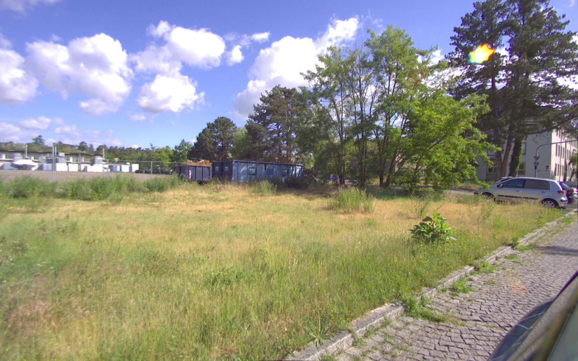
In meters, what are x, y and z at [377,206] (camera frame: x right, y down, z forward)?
(3.73, 1.16, 12.06)

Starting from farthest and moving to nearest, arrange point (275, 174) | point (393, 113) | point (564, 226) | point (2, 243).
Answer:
1. point (275, 174)
2. point (393, 113)
3. point (564, 226)
4. point (2, 243)

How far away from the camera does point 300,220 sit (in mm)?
8959

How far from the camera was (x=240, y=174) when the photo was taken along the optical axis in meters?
19.2

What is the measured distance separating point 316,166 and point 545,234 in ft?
41.8

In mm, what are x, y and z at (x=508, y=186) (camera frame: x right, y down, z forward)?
(11218, 467, 14996)

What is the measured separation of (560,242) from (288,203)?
28.3ft

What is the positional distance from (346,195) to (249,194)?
608 centimetres

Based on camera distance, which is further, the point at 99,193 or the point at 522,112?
the point at 522,112

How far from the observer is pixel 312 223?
819cm

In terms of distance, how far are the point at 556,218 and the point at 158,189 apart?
16.2 meters

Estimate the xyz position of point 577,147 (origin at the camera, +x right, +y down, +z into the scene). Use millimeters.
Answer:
(68341, -6675, 69912)

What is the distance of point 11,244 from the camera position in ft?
17.6

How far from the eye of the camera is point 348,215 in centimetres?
993

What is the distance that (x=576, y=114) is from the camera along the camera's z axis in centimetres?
2657

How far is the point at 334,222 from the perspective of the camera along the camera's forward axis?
853 cm

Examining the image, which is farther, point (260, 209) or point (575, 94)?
point (575, 94)

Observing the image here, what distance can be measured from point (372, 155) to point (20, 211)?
18.7m

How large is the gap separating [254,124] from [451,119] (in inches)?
1764

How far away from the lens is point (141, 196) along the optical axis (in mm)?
12723

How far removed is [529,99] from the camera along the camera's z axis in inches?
1213

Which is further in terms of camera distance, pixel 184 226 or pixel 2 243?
pixel 184 226

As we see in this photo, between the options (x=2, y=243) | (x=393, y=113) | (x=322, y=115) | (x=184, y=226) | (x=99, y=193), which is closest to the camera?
(x=2, y=243)
